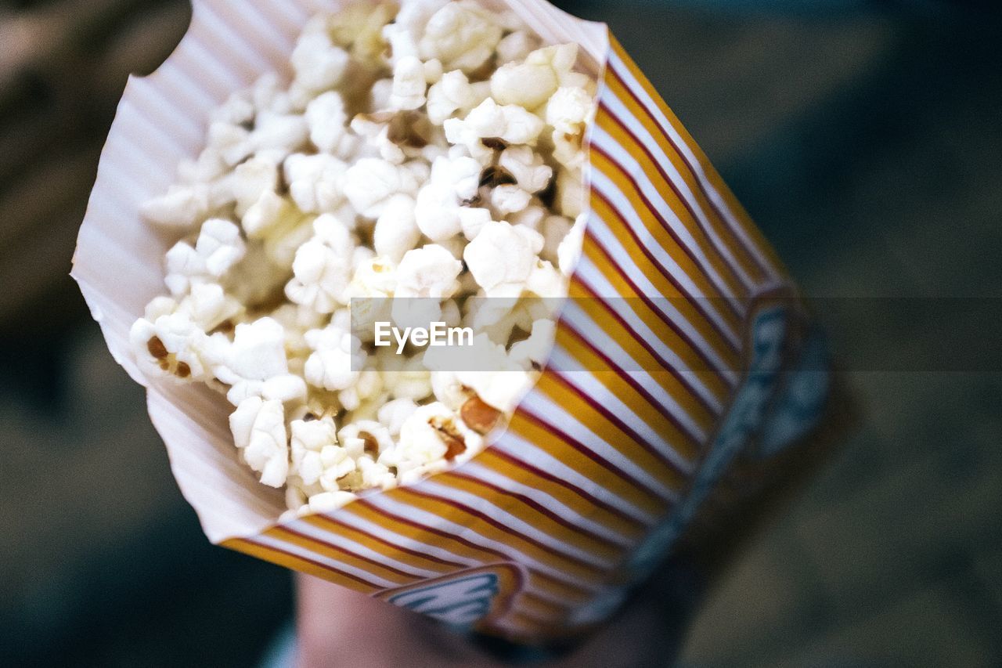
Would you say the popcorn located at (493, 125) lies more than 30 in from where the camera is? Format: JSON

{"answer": false}

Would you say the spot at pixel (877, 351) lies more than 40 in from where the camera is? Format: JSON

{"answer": false}

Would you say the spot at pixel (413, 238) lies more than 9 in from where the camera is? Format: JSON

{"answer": true}

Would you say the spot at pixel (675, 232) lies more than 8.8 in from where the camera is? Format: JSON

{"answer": true}

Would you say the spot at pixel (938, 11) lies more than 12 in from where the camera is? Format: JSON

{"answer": true}

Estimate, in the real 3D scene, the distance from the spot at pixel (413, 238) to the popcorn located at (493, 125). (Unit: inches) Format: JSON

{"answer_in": 1.4}

